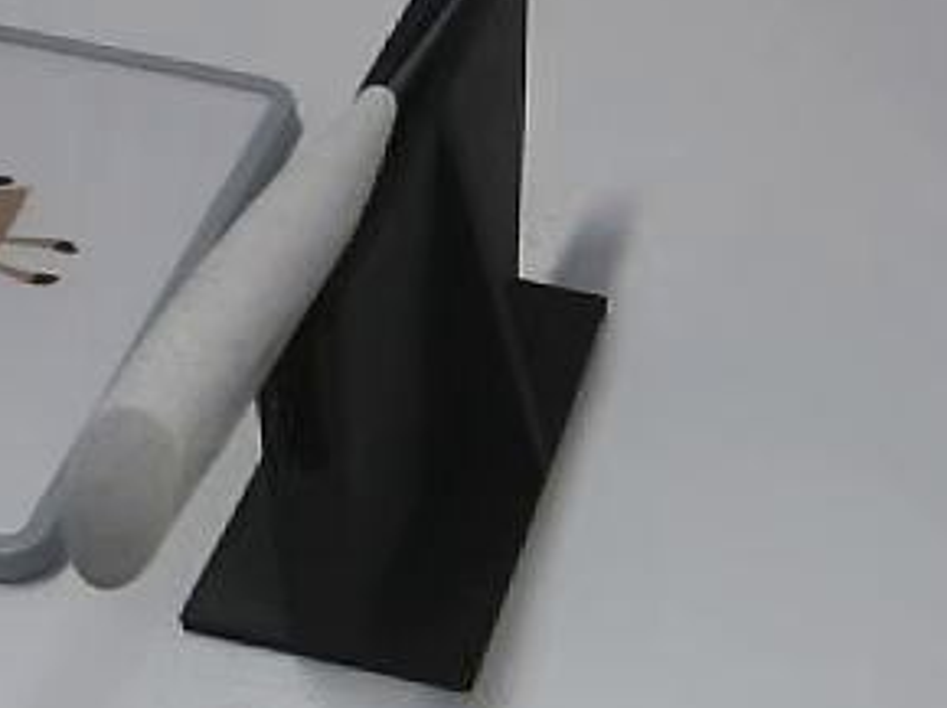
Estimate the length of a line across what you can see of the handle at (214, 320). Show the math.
Physical size ≈ 2.0 cm
Edges: (173, 295), (275, 359)
Size in pixels = √((275 - 173)² + (359 - 295)²) = 120 px
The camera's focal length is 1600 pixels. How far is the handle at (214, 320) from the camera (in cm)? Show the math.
Depth = focal length · physical size / size in pixels = 1600 · 2.0 / 120 = 26.7 cm
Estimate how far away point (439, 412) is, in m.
0.426
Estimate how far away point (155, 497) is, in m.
0.263
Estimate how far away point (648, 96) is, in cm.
57.7
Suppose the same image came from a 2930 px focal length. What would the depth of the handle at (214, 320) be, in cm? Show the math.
Depth = focal length · physical size / size in pixels = 2930 · 2.0 / 120 = 48.8 cm
